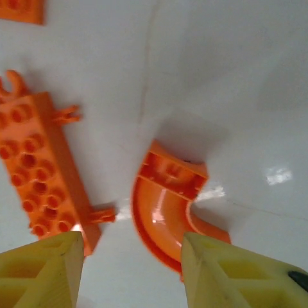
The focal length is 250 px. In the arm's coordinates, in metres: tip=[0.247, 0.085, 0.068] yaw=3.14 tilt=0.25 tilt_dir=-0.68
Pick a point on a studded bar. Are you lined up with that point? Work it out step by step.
Studded bar: pixel (41, 169)
Where the gripper would land: (147, 192)
Gap right in the picture: about -0.057 m
Gap up in the picture: about 0.011 m
Picture right, in the arm's axes = (cos(yaw), sin(yaw)) = (cos(3.14), sin(3.14)) = (-1.000, 0.002)
Picture up, in the arm's axes = (-sin(yaw), cos(yaw)) = (-0.002, -1.000)
Move = gap right * picture right + gap up * picture up = -0.057 * (-1.000, 0.002) + 0.011 * (-0.002, -1.000) = (0.057, -0.011) m
New position = tip + move = (0.247, 0.085) + (0.057, -0.011) = (0.304, 0.074) m
Length of the move = sqrt(0.057^2 + (-0.011)^2) = 0.058 m
Lined up (within 0.02 m)? 0.058 >= 0.02, so no
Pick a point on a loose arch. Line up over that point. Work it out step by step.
Loose arch: pixel (166, 205)
Where the gripper would land: (147, 192)
Gap right in the picture: about 0.010 m
Gap up in the picture: about -0.008 m
Picture right, in the arm's axes = (cos(yaw), sin(yaw)) = (cos(3.14), sin(3.14)) = (-1.000, 0.002)
Picture up, in the arm's axes = (-sin(yaw), cos(yaw)) = (-0.002, -1.000)
Move = gap right * picture right + gap up * picture up = 0.010 * (-1.000, 0.002) + (-0.008) * (-0.002, -1.000) = (-0.010, 0.008) m
New position = tip + move = (0.247, 0.085) + (-0.010, 0.008) = (0.237, 0.093) m
Length of the move = sqrt((-0.010)^2 + 0.008^2) = 0.013 m
Lined up before moving (within 0.02 m)? 0.013 < 0.02, so yes
